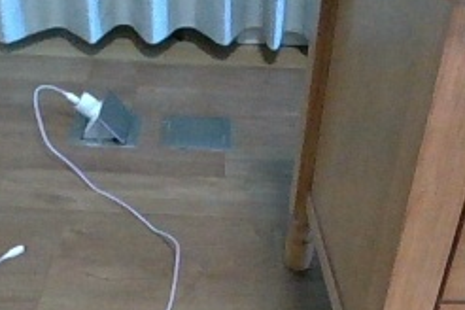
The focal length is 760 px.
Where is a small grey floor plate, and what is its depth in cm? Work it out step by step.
Position in the image: (184, 131)
Opposite edges: (161, 131), (231, 134)
Span in the image = sqrt((231 - 161)^2 + (134 - 131)^2) = 70 px
Physical span: about 12.3 cm
Distance from the camera = focal length * physical span / span in the image = 760 * 12.3 / 70 = 133.5 cm
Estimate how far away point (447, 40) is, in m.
0.42
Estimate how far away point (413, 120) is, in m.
0.47
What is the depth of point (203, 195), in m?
1.15
